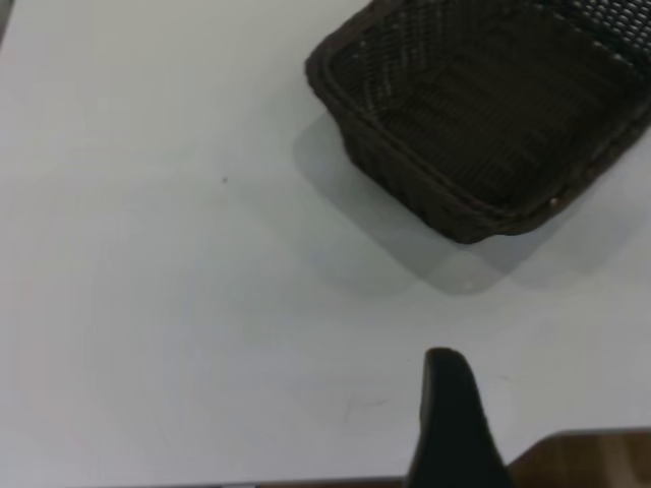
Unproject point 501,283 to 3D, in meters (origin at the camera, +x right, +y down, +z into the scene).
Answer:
(0.124, 0.023, 0.458)

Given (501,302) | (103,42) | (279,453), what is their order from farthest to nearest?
1. (103,42)
2. (501,302)
3. (279,453)

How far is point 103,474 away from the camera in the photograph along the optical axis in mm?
396

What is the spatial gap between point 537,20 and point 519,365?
323 millimetres

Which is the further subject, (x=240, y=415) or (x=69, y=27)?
(x=69, y=27)

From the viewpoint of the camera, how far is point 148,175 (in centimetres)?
50.4

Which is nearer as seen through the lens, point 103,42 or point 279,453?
point 279,453

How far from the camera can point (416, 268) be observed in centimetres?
46.4

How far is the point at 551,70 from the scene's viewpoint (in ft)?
1.770

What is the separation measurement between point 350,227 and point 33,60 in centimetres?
32.9

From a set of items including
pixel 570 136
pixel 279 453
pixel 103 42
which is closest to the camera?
pixel 279 453

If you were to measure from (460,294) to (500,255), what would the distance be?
0.046m

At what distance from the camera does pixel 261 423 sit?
0.410 metres

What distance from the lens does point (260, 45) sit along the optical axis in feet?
1.867

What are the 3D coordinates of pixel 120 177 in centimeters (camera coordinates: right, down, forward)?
(-17.0, -6.0, 50.3)

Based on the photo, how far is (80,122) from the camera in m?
0.530

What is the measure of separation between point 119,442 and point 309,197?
0.732ft

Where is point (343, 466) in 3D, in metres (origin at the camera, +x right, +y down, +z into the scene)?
(0.007, 0.136, 0.397)

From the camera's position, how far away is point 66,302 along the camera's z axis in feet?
1.484

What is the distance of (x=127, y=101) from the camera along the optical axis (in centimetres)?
54.0

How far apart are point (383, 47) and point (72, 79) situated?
276 millimetres

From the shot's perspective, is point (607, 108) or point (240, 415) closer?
point (240, 415)

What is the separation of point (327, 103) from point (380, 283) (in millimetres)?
136
